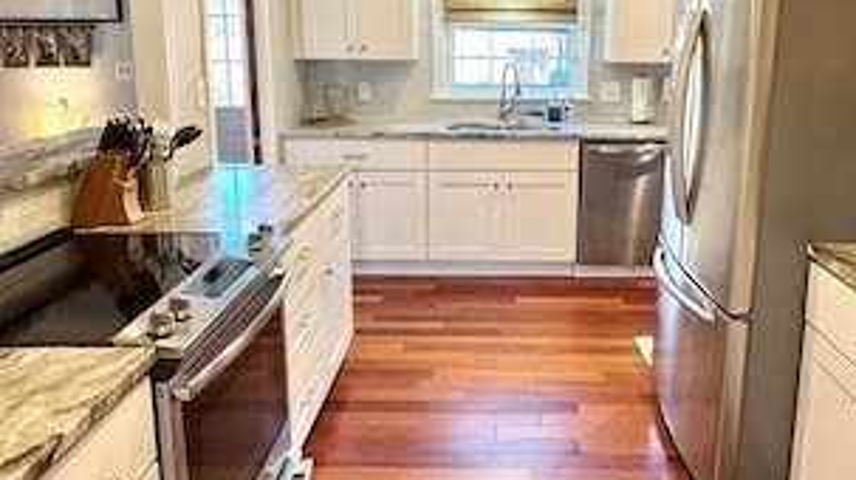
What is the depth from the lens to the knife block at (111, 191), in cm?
216.4
